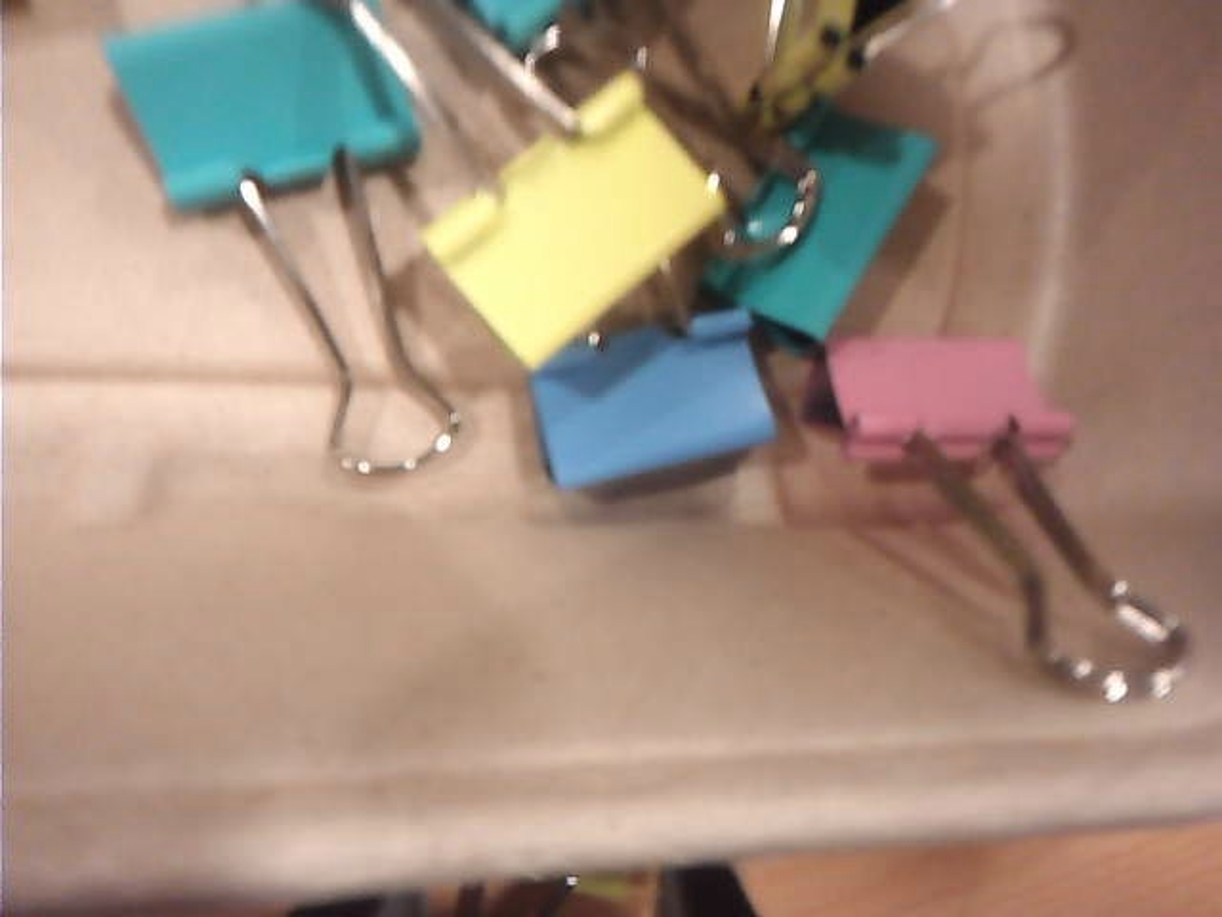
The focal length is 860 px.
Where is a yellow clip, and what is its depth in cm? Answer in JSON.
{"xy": [592, 211], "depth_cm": 8.3}
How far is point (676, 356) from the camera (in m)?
0.09
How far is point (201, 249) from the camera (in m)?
0.09
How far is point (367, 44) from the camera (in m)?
0.08
